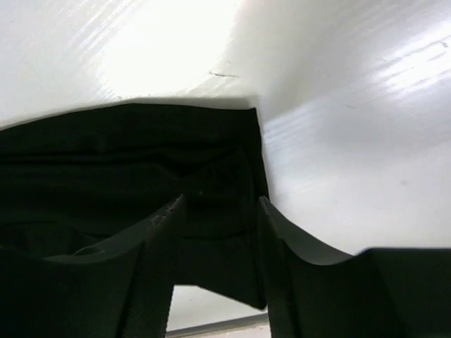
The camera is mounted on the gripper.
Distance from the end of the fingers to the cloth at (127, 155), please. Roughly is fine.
~9 centimeters.
